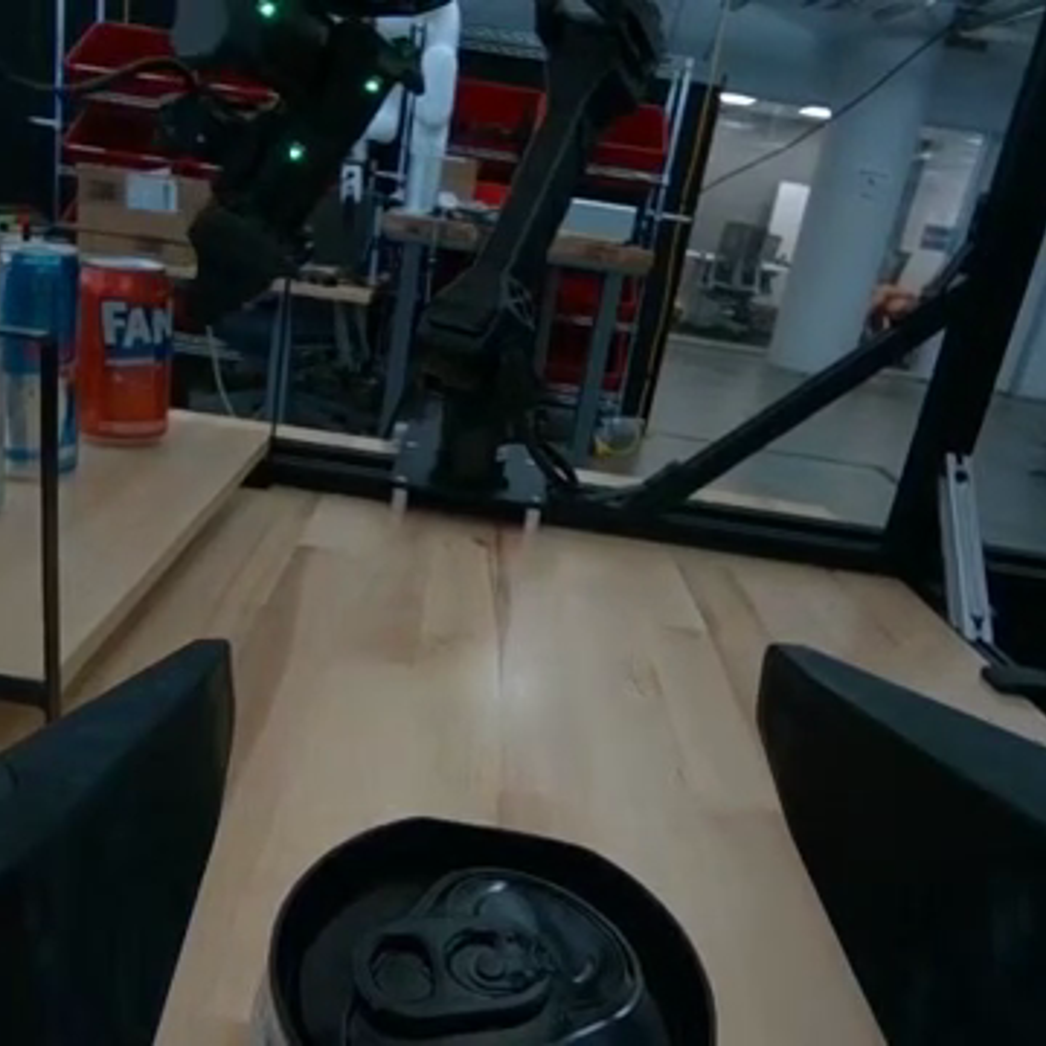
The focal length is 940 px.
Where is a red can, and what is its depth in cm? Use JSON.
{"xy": [123, 332], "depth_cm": 62.9}
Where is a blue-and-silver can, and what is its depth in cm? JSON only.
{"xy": [39, 262], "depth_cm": 52.3}
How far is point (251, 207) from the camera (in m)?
0.567
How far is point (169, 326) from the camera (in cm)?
65.7
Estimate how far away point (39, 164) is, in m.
3.559
